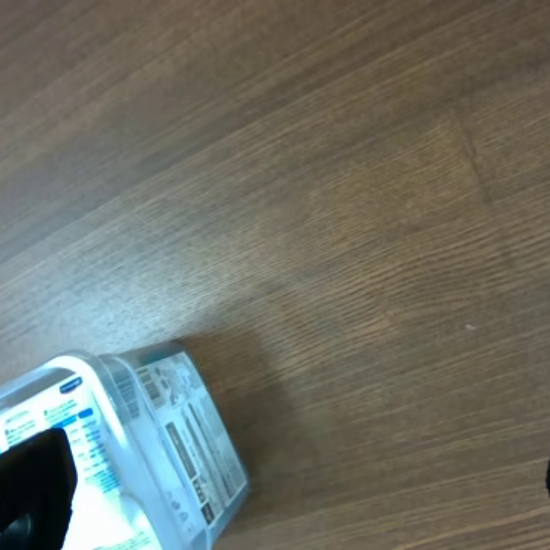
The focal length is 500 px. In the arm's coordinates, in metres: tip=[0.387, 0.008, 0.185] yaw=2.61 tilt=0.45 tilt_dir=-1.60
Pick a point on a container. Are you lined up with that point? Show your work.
Container: at (161, 494)
Spot straight below the gripper: (401, 322)
Error right in the image ≈ -0.105 m
Error up in the image ≈ -0.074 m
Image right, in the arm's axes = (cos(yaw), sin(yaw)) = (cos(2.61), sin(2.61)) = (-0.862, 0.507)
Image up, in the arm's axes = (-sin(yaw), cos(yaw)) = (-0.507, -0.862)
Move = error right × image right + error up × image up = -0.105 × (-0.862, 0.507) + (-0.074) × (-0.507, -0.862) = (0.128, 0.011) m
New position = tip + move = (0.387, 0.008) + (0.128, 0.011) = (0.515, 0.019) m
Distance to move = √(0.128² + 0.011²) = 0.128 m
Lined up (within 0.02 m)? 0.128 ≥ 0.02, so no
